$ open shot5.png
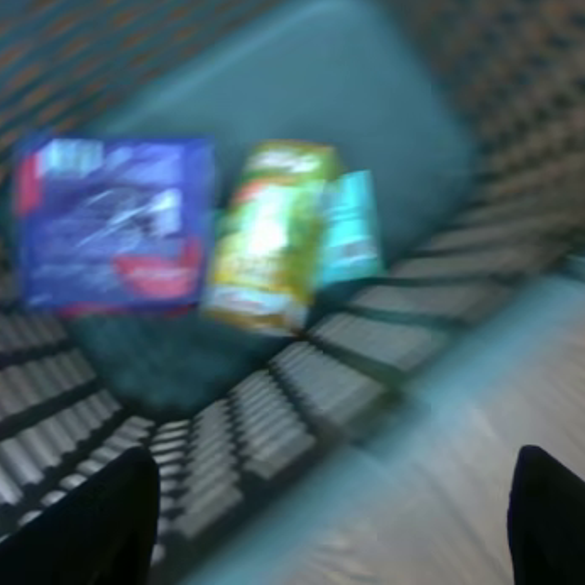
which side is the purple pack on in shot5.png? Left.
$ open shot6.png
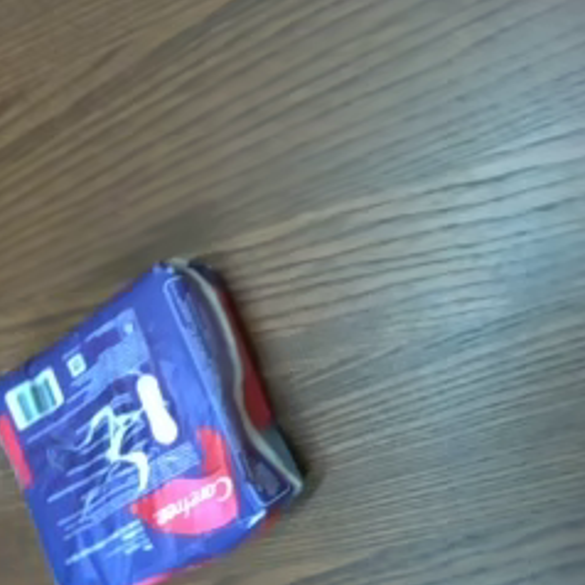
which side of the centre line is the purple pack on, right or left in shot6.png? Left.
